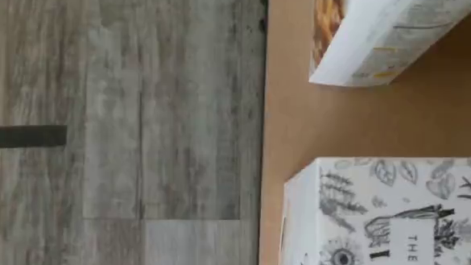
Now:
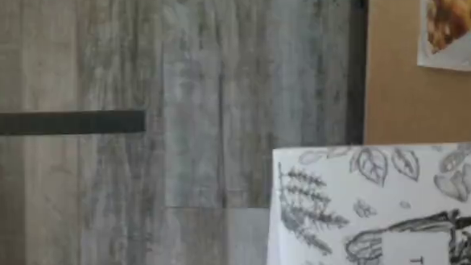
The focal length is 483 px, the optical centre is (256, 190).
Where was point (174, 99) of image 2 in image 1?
[95, 114]
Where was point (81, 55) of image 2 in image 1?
[8, 72]
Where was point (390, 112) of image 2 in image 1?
[286, 123]
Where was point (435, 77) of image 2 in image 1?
[326, 93]
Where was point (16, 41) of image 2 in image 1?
out of view
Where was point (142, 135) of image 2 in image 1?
[63, 149]
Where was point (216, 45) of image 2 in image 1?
[138, 65]
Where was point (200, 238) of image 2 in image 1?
[116, 248]
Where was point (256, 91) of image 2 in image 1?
[175, 108]
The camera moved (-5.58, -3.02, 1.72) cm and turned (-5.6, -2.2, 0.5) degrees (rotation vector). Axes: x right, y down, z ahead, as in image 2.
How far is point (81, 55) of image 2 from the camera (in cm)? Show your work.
Match in image 1: (8, 72)
Lens distortion: small
Corrected for the turn = (8, 72) rotated by (5.6, 2.2, -0.5) degrees = (23, 26)
Disparity in x = 23 - 81 = -58 px
Pixels from centre = 23 - 256 = -233 px
Depth = (focal length * move right - pixels from centre * move ahead) / disparity = (483 * (-5.58) - (-233) * 1.72) / (-58) = (-2695.14 - (-400.76)) / (-58) = -2294.38 / (-58) = 39.6 cm
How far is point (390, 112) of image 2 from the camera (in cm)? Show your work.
Match in image 1: (286, 123)
Lens distortion: small
Corrected for the turn = (286, 123) rotated by (5.6, 2.2, -0.5) degrees = (305, 73)
Disparity in x = 305 - 390 = -85 px
Pixels from centre = 305 - 256 = 49 px
Depth = (focal length * move right - pixels from centre * move ahead) / disparity = (483 * (-5.58) - 49 * 1.72) / (-85) = (-2695.14 - 84.28) / (-85) = -2779.42 / (-85) = 32.7 cm
